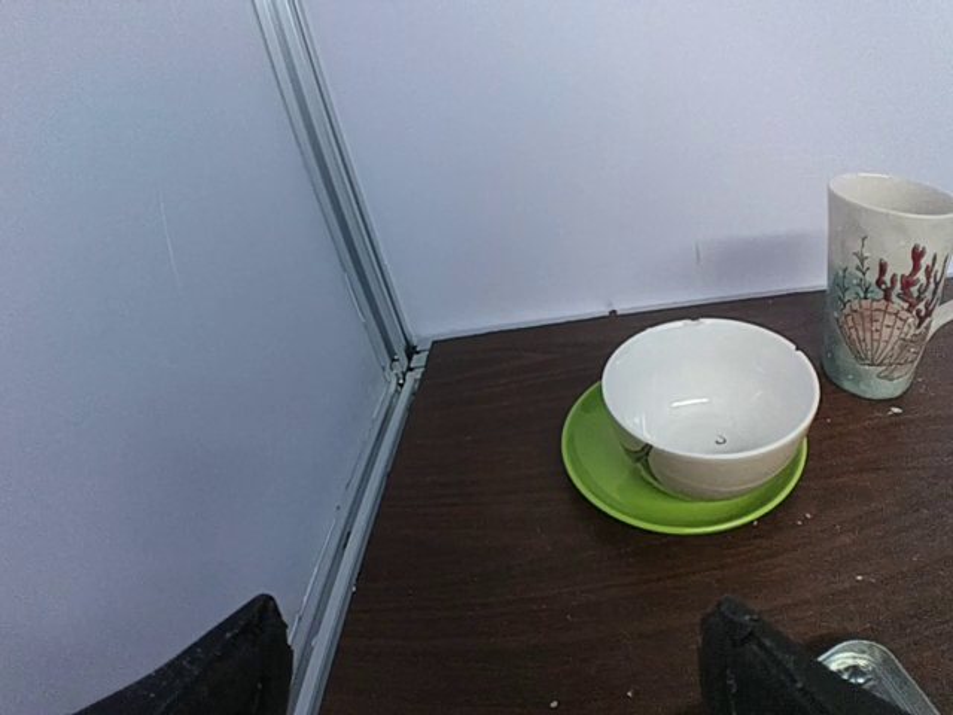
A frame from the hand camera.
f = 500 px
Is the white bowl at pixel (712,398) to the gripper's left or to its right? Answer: Right.
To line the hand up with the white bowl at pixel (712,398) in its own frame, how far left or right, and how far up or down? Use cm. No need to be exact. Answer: The sideways and vertical offset from the gripper's axis to the white bowl at pixel (712,398) is 14 centimeters right and 5 centimeters down.
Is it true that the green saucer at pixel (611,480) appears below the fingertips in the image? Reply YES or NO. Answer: NO.
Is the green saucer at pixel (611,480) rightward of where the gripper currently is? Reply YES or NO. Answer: YES
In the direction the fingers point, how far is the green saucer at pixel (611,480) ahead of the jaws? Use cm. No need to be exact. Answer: I'd say 17 centimeters.
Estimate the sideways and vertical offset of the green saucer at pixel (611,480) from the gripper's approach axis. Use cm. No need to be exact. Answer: The alignment correction needed for the green saucer at pixel (611,480) in the gripper's own frame is 7 centimeters right and 9 centimeters down.
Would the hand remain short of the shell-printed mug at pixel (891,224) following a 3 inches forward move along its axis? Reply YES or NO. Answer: YES
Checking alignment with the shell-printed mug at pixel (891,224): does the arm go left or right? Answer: Right!
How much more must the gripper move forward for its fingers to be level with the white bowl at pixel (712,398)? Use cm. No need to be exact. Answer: 20 centimeters forward.
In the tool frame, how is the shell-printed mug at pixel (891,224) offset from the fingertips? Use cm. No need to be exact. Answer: Move the gripper 22 centimeters right, 8 centimeters up and 17 centimeters forward.
